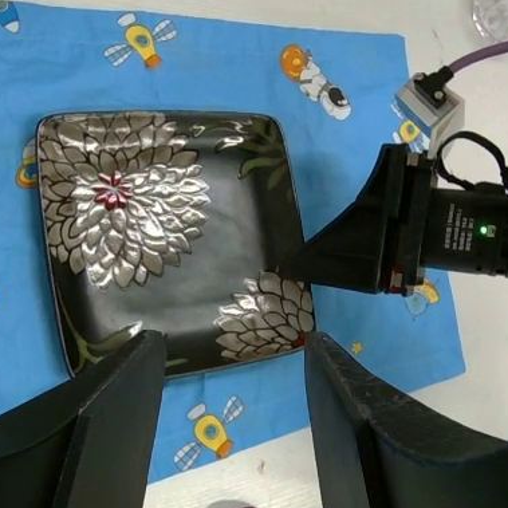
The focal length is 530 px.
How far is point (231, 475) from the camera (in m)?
0.411
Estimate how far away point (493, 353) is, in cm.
56.6
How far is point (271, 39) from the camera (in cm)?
47.2
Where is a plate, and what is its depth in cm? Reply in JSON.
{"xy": [172, 209], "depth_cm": 39.9}
